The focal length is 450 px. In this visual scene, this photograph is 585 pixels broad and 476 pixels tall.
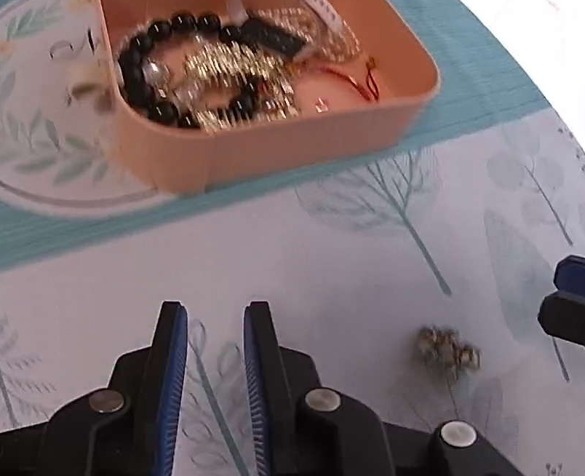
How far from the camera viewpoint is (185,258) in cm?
20.0

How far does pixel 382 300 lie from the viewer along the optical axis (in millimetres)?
217

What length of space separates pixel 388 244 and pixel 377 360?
61 mm

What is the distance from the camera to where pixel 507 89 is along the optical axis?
32.2 centimetres

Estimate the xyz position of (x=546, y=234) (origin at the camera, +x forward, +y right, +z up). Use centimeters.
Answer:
(26.6, 17.1, -0.2)

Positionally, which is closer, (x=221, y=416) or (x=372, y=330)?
(x=221, y=416)

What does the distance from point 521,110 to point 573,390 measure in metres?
0.210

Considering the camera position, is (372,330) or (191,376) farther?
(372,330)

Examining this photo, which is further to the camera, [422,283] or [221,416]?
[422,283]

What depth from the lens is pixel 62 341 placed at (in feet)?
0.558

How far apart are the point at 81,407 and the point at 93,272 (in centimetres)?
12.4

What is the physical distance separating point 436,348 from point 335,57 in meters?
0.187

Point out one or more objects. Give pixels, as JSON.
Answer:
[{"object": "black bead bracelet", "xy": [134, 70]}]

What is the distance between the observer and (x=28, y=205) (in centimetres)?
18.9

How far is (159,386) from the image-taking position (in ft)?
0.275

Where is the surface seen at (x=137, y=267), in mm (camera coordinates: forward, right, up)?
(193, -69, -14)

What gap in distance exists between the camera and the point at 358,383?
19.7 centimetres

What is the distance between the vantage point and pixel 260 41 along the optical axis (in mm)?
257
